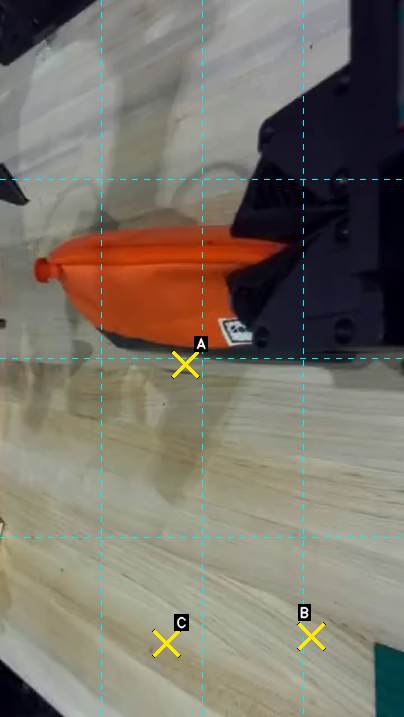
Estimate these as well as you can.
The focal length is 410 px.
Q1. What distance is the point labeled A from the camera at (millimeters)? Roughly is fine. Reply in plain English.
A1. Close to 316 mm.

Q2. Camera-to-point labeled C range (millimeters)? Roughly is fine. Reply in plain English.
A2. Close to 305 mm.

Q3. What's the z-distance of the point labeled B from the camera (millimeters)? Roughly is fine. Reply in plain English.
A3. Its depth is about 244 mm.

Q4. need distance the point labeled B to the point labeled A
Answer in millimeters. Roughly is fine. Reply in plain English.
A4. It's about 195 mm.

